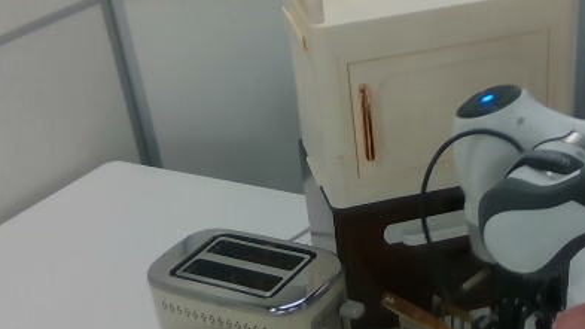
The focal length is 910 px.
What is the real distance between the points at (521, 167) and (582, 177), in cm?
9.4
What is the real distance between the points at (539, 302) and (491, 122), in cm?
25.9
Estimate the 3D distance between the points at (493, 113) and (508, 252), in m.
0.144
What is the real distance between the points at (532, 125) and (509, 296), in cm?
21.5
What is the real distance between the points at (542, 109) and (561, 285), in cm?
26.6
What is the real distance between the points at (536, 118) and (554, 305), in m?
0.296
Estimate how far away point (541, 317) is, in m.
1.094
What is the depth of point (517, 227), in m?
0.805
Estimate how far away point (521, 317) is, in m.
1.035
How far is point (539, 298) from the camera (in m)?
1.044
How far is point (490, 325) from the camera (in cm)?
102.1
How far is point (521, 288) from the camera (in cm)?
99.7
